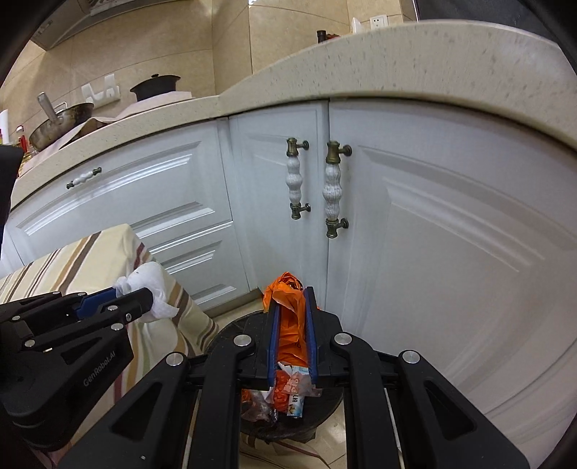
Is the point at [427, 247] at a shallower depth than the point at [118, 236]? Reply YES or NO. YES.
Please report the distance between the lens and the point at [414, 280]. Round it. About 21 centimetres.
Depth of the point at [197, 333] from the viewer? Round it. About 50 centimetres.
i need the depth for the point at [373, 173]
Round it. About 21 centimetres.
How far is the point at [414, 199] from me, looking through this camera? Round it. About 18 centimetres.
